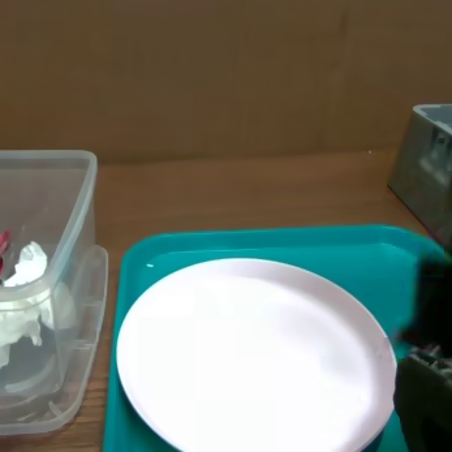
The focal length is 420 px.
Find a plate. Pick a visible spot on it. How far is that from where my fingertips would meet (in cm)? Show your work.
Where the fingertips would meet: pixel (191, 368), depth ≈ 9.5 cm
Plate: pixel (255, 362), depth ≈ 29.4 cm
Forward = object depth - fingertip depth = 29.4 - 9.5 = 19.9 cm
Right of the fingertips ≈ 4.3 cm
Down from the fingertips ≈ 6.6 cm
Straight-line distance = sqrt(forward^2 + right^2 + down^2) = sqrt(19.9^2 + 4.3^2 + 6.6^2) = 21.4 cm
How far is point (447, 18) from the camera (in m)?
0.572
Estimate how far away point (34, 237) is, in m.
0.390
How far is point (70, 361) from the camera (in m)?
0.292
